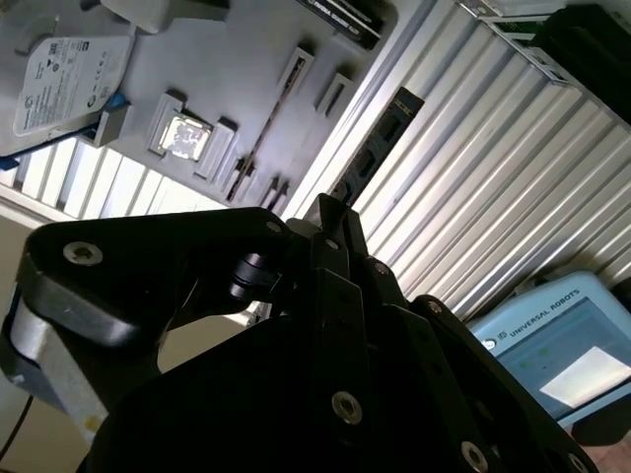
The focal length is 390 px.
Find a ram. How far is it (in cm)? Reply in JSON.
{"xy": [380, 137], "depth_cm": 14.5}
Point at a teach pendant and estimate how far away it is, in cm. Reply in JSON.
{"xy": [563, 345], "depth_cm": 41.7}
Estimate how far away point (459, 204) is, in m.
0.375
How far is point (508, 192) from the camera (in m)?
0.369
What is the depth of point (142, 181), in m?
0.365
